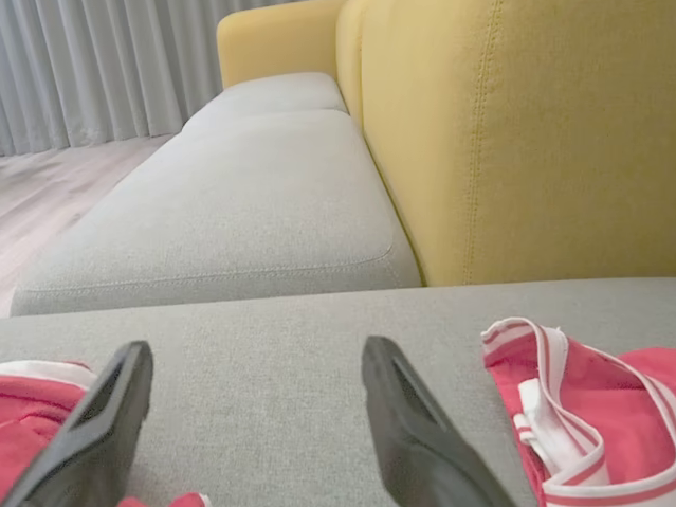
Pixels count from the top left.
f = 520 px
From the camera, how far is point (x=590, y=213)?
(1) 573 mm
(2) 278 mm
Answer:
1
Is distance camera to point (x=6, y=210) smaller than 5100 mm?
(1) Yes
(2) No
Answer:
1
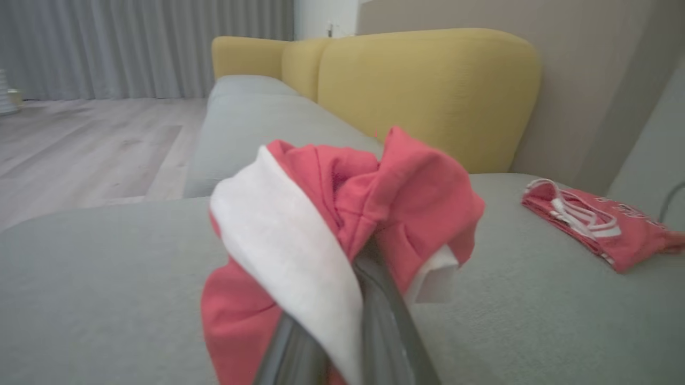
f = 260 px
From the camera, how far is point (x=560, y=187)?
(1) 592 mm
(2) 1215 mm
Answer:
1
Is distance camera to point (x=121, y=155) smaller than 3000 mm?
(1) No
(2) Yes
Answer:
2
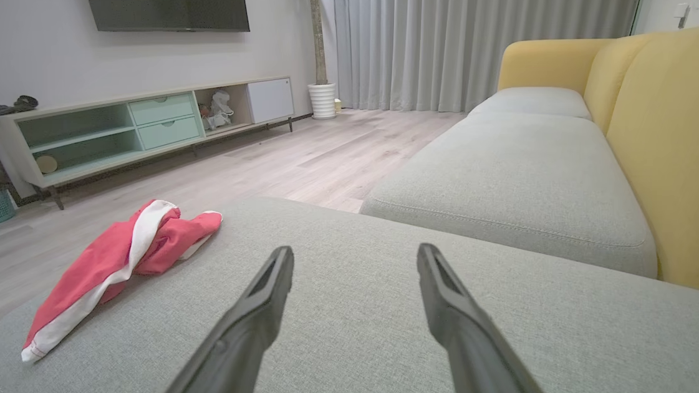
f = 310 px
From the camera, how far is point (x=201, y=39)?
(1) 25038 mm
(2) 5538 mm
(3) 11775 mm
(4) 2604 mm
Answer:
4
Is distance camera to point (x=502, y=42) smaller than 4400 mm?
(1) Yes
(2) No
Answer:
1
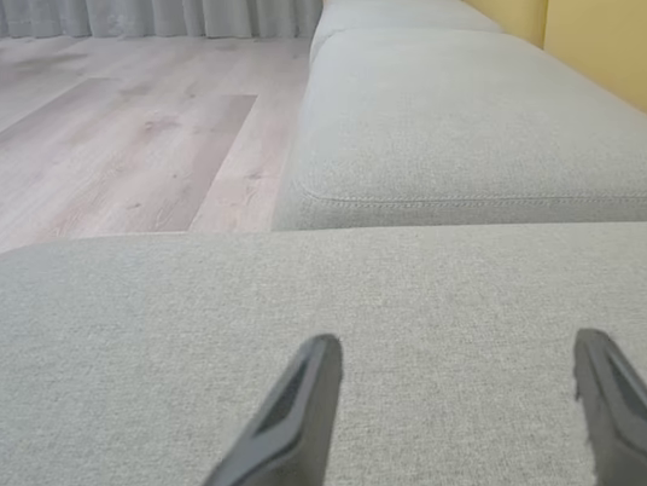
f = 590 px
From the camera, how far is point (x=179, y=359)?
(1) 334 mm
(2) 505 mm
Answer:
1
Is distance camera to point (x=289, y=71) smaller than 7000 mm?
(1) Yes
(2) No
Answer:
1
